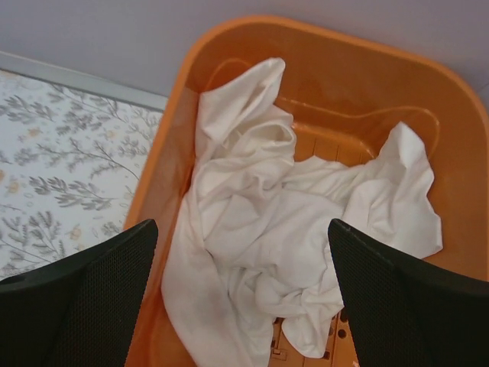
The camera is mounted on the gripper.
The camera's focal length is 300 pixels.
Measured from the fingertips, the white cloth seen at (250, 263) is 184 mm away.
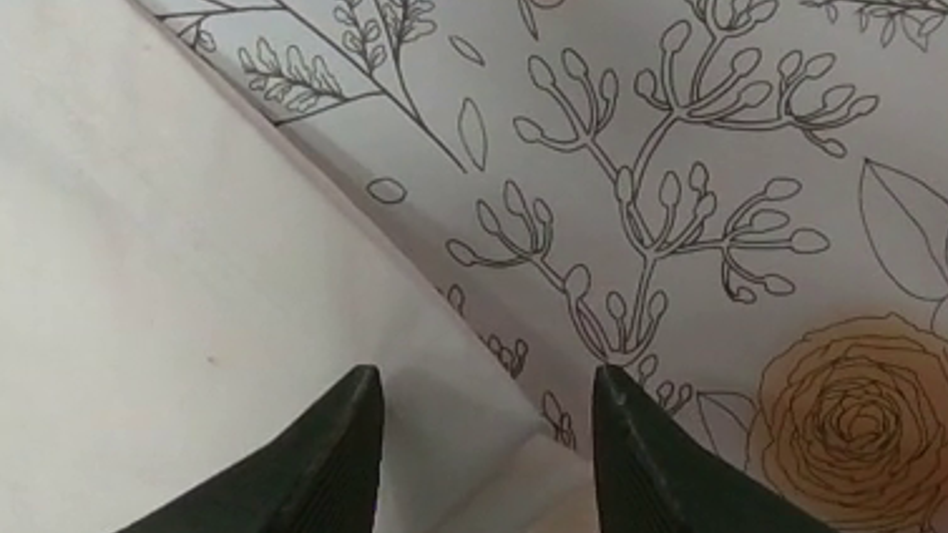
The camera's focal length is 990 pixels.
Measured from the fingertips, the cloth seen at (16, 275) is 87 mm away.
